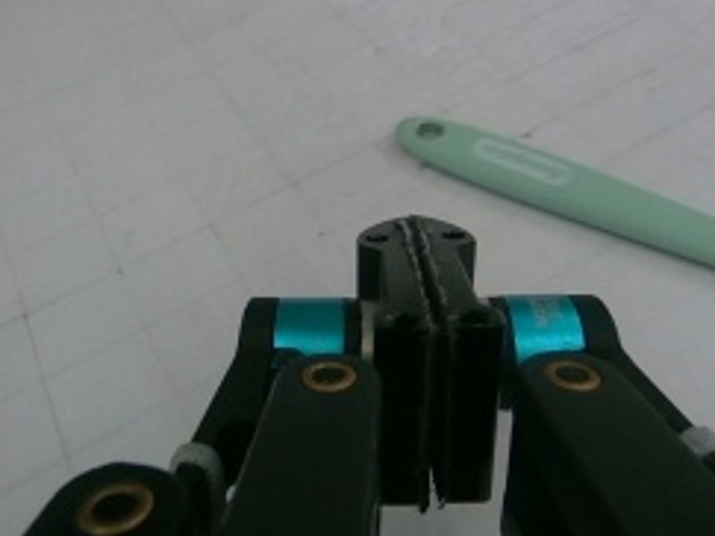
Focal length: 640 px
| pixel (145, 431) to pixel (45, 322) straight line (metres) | 0.039 |
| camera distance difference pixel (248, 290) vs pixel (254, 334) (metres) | 0.062 |
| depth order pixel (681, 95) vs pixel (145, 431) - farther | pixel (681, 95) |
